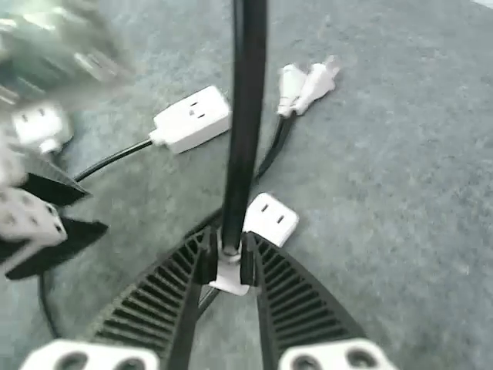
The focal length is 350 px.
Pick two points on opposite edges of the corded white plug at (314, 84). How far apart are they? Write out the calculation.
Physical size ≈ 2.1 cm
Endpoints: (306, 80), (329, 91)
Apparent size = √((329 − 306)² + (91 − 80)²) = 25 px
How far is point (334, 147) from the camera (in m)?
0.252
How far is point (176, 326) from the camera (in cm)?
8.4
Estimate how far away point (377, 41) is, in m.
0.293
